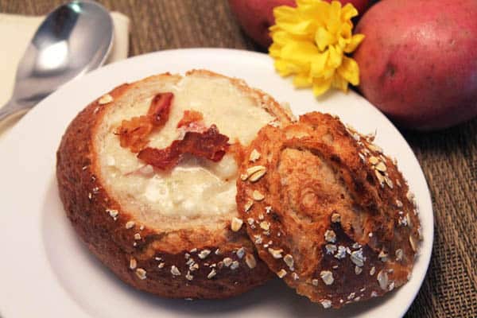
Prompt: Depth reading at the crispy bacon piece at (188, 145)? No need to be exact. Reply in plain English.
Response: Relative to the camera, the crispy bacon piece at (188, 145) sits at a depth of 45 centimetres.

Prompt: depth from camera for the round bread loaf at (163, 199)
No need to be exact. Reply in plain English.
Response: From the viewpoint of this photo, the round bread loaf at (163, 199) is 45 centimetres away.

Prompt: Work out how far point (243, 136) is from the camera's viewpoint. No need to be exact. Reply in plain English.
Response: The estimated depth of point (243, 136) from the camera is 47 centimetres.

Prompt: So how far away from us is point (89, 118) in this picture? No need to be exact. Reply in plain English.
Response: In this image, the depth of point (89, 118) is roughly 48 centimetres.

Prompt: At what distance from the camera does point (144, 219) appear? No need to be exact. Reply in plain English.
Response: Point (144, 219) appears at a camera distance of 44 centimetres.

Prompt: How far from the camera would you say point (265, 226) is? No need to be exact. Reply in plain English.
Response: By my estimate, point (265, 226) is 42 centimetres from the camera.

